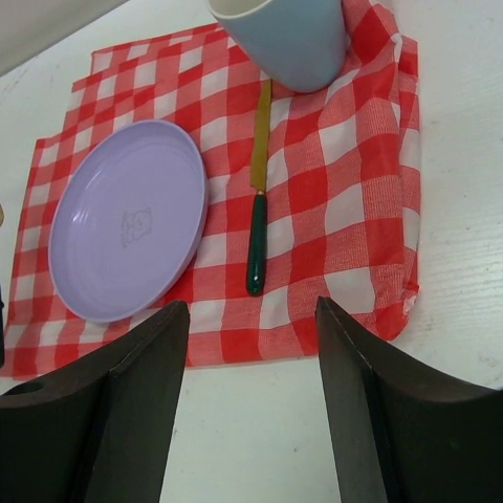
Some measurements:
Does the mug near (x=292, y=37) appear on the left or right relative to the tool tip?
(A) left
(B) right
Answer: (B)
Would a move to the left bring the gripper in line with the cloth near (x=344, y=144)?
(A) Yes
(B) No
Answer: (B)
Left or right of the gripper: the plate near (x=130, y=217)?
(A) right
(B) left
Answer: (B)
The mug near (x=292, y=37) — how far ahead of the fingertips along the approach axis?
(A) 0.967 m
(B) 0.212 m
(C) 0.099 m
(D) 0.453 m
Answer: (B)
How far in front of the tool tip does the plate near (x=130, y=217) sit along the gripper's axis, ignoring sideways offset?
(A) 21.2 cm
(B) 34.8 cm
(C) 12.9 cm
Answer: (A)
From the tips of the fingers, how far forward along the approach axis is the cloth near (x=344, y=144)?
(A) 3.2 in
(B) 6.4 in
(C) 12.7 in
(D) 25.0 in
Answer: (B)
